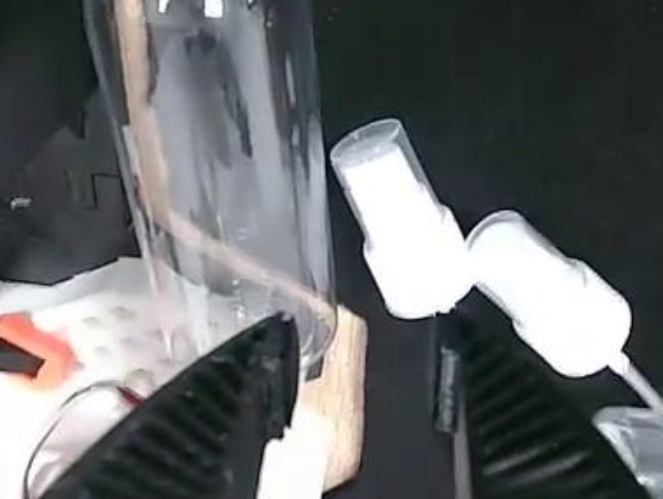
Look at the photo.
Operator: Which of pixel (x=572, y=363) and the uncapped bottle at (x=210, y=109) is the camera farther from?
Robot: pixel (x=572, y=363)
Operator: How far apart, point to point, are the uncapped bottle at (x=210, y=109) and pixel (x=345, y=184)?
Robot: roughly 4.2 centimetres
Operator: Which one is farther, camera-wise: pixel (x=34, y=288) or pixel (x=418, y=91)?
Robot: pixel (x=34, y=288)
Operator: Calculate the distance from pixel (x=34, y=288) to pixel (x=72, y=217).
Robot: roughly 2.6 centimetres
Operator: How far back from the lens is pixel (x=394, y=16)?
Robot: roughly 16.4 centimetres
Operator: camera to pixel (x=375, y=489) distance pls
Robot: roughly 25.2 centimetres
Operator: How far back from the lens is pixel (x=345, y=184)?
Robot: roughly 18.2 centimetres
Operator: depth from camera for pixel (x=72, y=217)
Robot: roughly 20.5 centimetres
